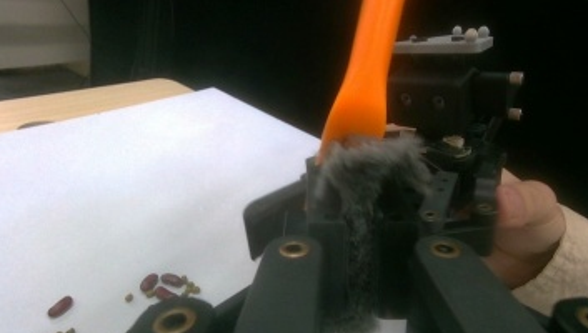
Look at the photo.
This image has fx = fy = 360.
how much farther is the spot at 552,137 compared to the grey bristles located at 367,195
Depth-wise, the spot at 552,137 exceeds the grey bristles located at 367,195 by 68.5 cm.
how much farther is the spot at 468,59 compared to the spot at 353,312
Depth-wise, the spot at 468,59 exceeds the spot at 353,312 by 8.4 cm.
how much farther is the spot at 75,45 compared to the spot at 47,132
Depth-wise, the spot at 75,45 exceeds the spot at 47,132 by 105.5 cm.
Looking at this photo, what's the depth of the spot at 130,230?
The depth of the spot at 130,230 is 29.0 cm.
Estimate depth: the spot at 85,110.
The camera's distance to the spot at 85,110 comes out to 46.6 cm.
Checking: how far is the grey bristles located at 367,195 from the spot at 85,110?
The distance of the grey bristles located at 367,195 from the spot at 85,110 is about 47.7 cm.
